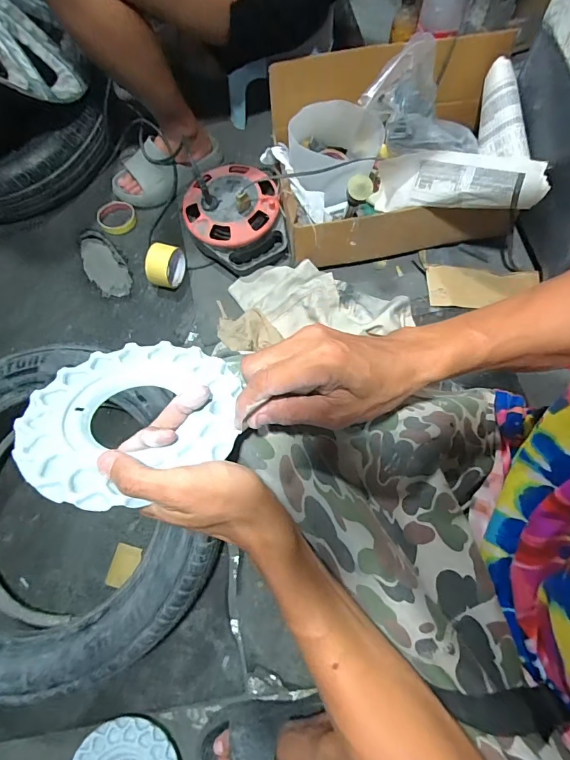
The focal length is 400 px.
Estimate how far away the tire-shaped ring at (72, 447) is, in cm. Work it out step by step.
Edges: (14, 431), (239, 431)
Physical span ≈ 17.8 cm
Apparent span = 239 − 14 = 225 px
Depth = focal length × physical span ÷ apparent span = 400 × 17.8 ÷ 225 = 31.6 cm
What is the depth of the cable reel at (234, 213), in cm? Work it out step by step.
Edges: (234, 163), (234, 275)
Physical span ≈ 24.0 cm
Apparent span = 275 − 163 = 112 px
Depth = focal length × physical span ÷ apparent span = 400 × 24.0 ÷ 112 = 85.7 cm
